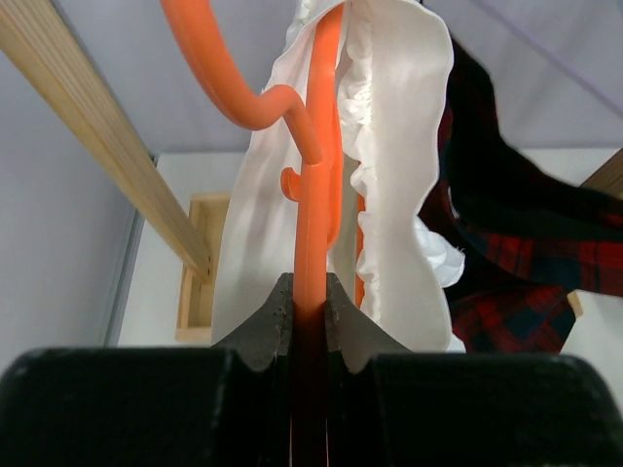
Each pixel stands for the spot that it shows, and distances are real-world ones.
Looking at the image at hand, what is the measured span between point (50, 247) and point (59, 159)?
118 mm

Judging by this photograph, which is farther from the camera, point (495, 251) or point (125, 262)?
point (125, 262)

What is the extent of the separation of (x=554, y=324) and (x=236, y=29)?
0.590m

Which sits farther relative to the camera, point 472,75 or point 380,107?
point 472,75

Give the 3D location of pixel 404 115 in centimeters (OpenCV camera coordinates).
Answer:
(3.9, -5.2, 16.4)

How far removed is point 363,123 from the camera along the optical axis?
0.170 metres

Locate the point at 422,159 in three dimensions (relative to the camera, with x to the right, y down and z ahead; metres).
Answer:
(0.046, -0.033, 0.160)

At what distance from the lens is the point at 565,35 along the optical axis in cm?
52.0

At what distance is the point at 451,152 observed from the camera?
409 mm

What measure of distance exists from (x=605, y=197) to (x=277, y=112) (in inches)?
15.56

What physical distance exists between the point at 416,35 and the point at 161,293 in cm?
55.4

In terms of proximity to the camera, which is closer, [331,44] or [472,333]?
[331,44]

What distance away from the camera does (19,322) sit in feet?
1.414

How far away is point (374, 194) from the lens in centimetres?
17.2

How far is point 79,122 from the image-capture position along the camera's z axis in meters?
0.269

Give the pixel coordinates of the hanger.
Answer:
(317,194)

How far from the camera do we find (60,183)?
501mm

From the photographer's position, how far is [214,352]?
0.134 feet
